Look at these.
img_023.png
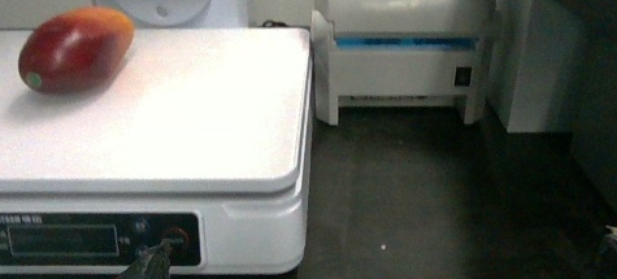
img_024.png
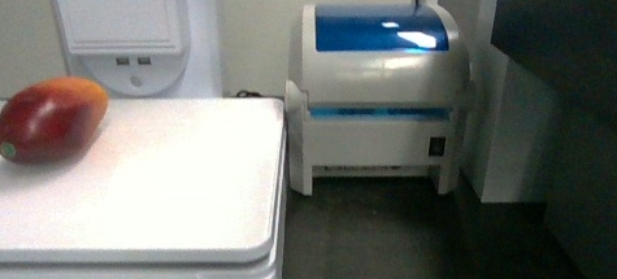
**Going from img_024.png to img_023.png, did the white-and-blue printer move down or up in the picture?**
up

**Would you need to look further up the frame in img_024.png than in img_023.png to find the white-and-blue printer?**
no

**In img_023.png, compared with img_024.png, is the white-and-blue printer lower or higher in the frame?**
higher

